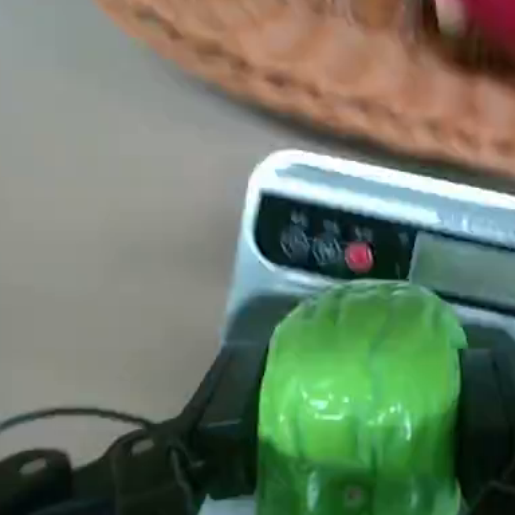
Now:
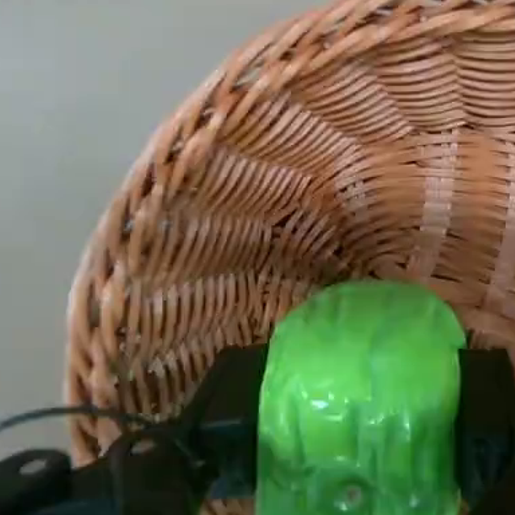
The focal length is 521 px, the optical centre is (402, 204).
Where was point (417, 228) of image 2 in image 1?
out of view
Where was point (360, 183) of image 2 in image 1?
out of view
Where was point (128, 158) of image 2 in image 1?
out of view
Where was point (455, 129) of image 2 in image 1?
out of view
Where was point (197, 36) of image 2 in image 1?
out of view
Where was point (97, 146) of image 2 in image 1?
out of view
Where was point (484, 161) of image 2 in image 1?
out of view
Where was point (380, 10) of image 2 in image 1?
out of view
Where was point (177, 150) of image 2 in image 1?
out of view
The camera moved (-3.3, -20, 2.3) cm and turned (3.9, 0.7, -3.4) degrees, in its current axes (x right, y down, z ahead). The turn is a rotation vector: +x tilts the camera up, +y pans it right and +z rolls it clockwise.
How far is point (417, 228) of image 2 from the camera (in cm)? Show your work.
In image 1: out of view, so can't triangulate
Depth ≈ 20.7 cm
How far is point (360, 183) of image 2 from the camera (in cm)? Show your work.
In image 1: out of view, so can't triangulate
Depth ≈ 20.1 cm
